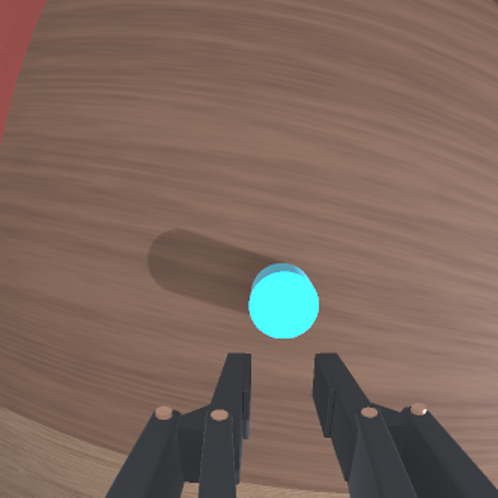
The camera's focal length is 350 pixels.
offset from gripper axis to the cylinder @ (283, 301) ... right: 6 millimetres / up: 11 millimetres
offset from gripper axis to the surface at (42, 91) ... left: 193 millimetres / up: 179 millimetres
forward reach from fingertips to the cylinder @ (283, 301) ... 80 millimetres
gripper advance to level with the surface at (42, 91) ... 115 millimetres
